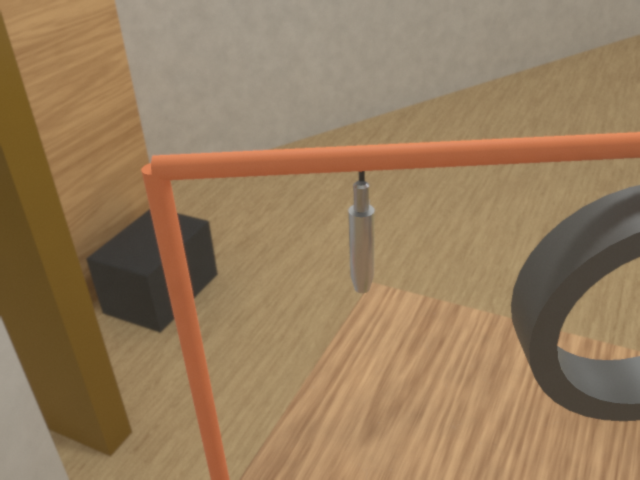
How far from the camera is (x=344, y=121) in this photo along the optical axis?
322.5 centimetres

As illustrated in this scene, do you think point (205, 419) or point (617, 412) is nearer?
point (617, 412)

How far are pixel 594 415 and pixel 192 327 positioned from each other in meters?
0.163

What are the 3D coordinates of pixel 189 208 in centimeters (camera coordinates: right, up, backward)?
(-52.7, 12.7, -265.6)

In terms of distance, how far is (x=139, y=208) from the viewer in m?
2.282

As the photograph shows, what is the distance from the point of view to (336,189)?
272.9 cm

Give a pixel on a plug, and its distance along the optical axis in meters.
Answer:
(361, 238), 0.232 meters

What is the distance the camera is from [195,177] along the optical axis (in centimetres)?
22.0

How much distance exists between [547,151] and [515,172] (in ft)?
8.802

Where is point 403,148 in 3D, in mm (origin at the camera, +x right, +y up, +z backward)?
(28, 30, -218)

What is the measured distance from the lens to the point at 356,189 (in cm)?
22.4

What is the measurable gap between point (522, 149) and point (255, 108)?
9.133 feet

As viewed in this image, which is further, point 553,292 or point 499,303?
point 499,303

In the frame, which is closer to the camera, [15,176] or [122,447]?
[15,176]

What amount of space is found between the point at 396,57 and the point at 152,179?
10.321ft

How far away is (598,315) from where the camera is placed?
202.3 centimetres

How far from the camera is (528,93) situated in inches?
136.54

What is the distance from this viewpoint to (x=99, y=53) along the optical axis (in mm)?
1960
